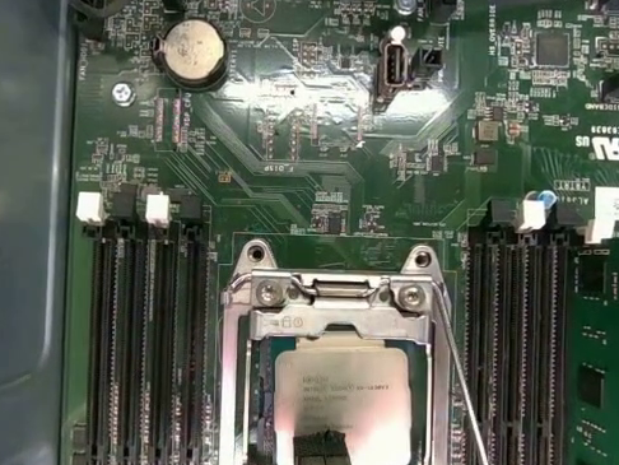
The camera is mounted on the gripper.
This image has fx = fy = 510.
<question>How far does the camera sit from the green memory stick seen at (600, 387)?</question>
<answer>Somewhere near 150 millimeters.</answer>
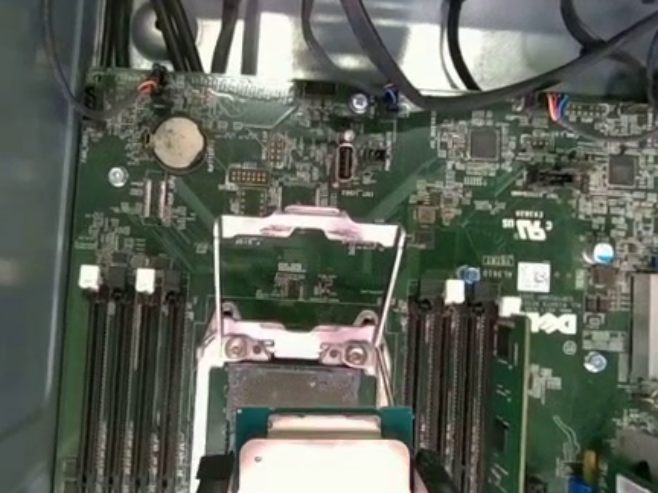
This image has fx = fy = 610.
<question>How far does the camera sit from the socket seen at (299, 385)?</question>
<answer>Somewhere near 235 millimeters.</answer>
